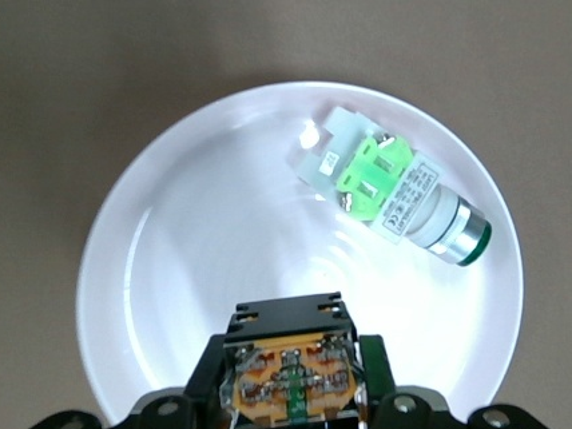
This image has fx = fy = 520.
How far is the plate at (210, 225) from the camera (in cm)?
21.6
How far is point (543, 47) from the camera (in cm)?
23.7
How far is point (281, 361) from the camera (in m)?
0.129
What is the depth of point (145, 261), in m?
0.216
